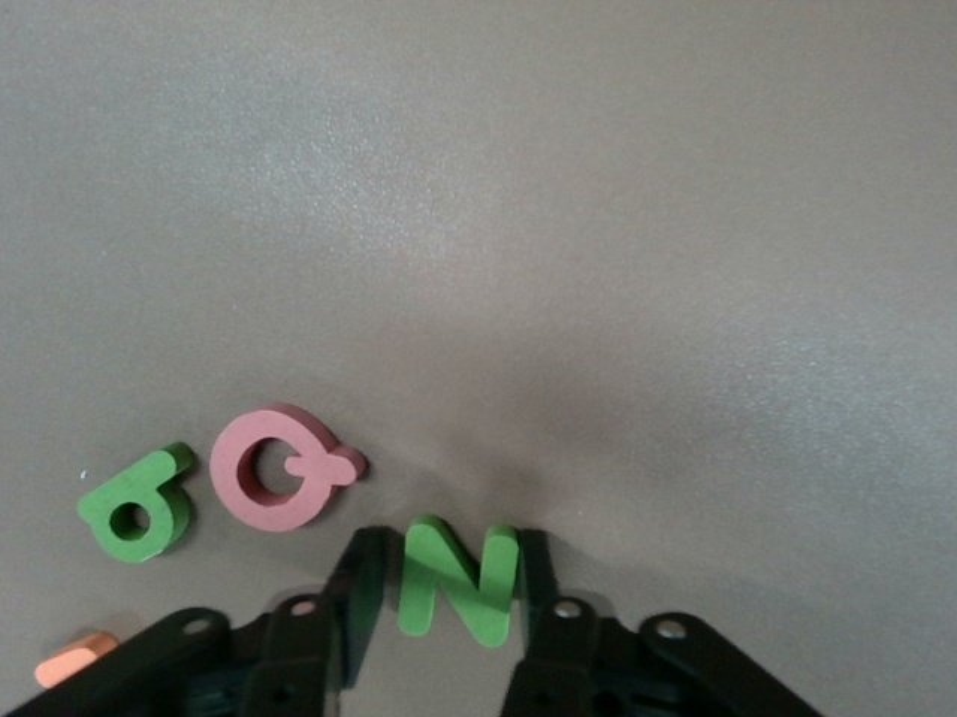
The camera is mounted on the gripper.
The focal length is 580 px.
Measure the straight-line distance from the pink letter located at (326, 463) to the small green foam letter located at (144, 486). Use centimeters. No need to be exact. Roughly 5 cm
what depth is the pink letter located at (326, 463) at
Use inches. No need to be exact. Roughly 6 in
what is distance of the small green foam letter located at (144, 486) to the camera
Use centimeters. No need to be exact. Roughly 15 cm
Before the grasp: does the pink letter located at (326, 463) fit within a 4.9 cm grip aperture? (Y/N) Y
